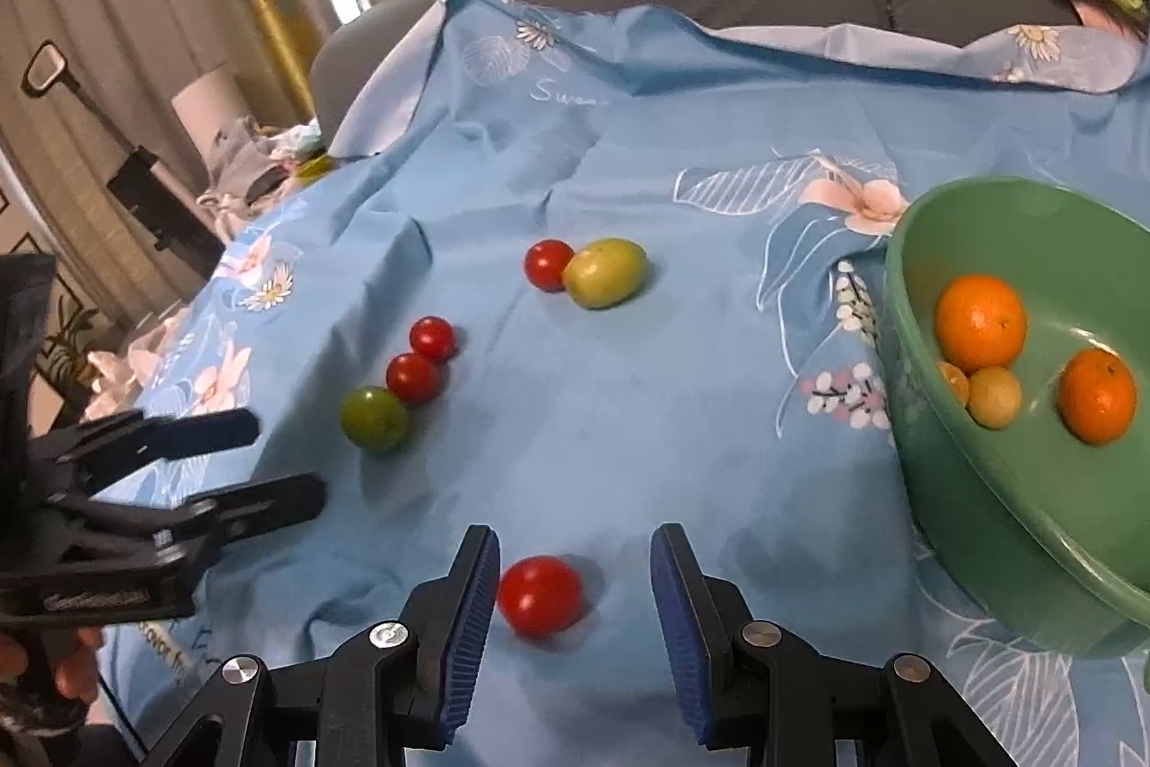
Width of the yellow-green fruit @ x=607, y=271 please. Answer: 1.8 in
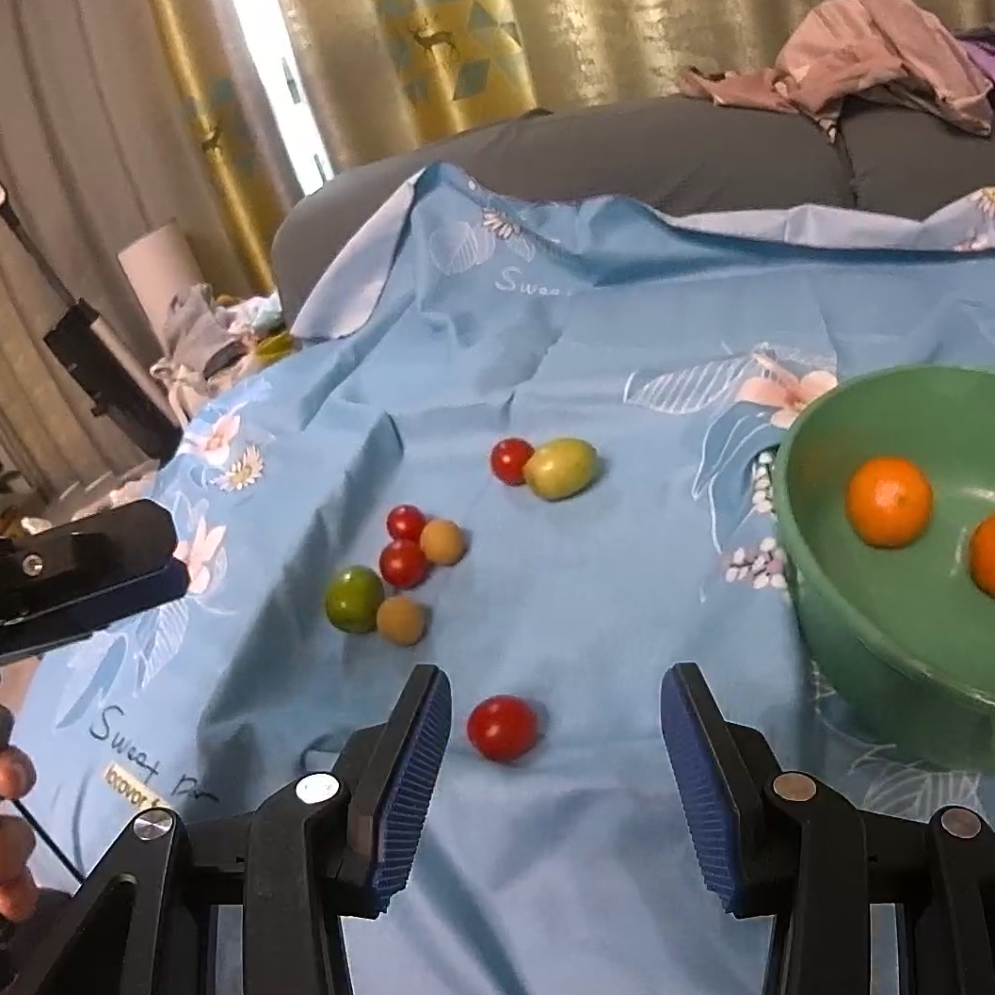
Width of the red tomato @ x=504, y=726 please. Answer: 1.1 in
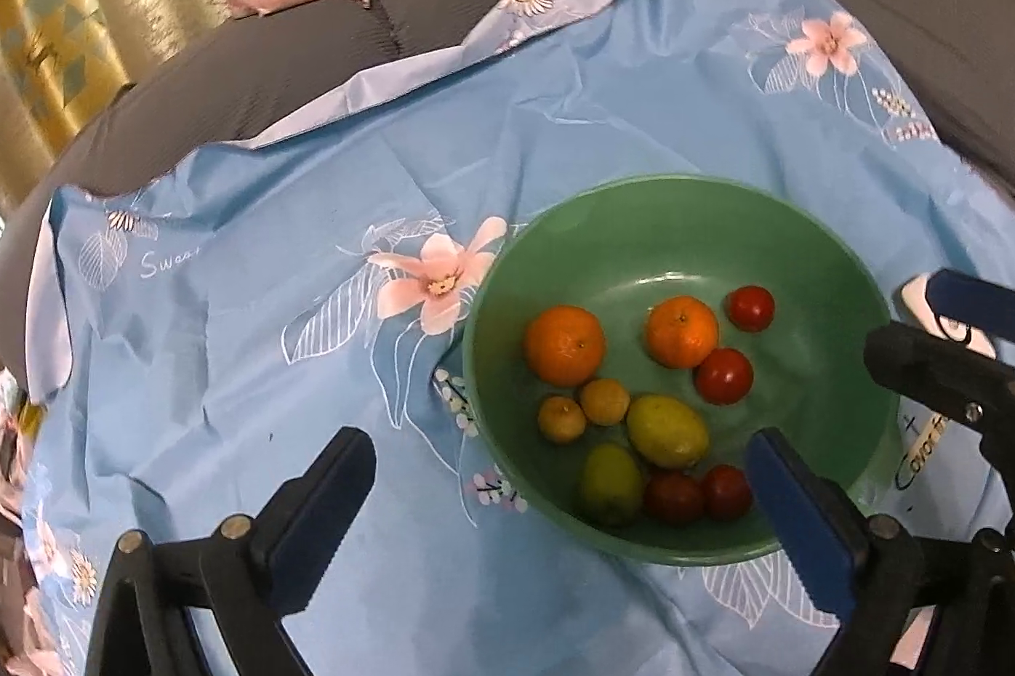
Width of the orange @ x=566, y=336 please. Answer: 1.8 in
